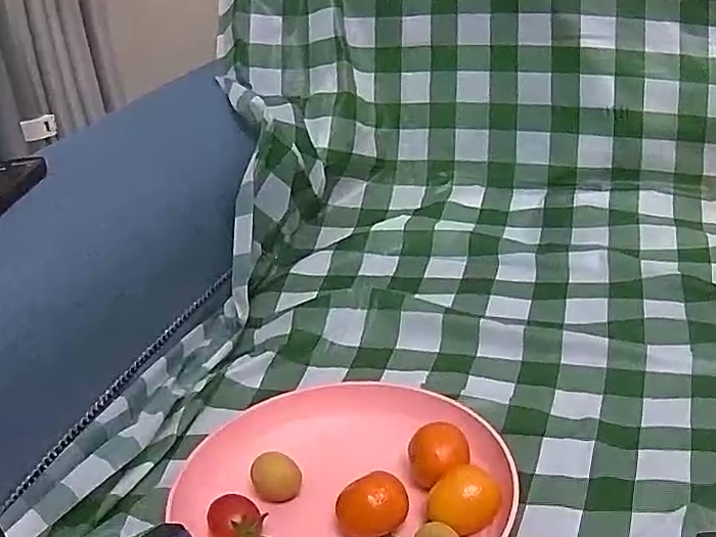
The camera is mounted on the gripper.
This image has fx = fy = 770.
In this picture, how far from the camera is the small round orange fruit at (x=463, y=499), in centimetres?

about 40.0 cm

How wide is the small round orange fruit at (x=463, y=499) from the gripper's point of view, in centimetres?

about 3.6 cm

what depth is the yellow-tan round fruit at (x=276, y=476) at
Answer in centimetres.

about 43.1 cm

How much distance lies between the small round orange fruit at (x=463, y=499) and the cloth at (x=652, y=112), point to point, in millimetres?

about 455 mm

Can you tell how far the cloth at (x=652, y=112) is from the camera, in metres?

about 0.679 m

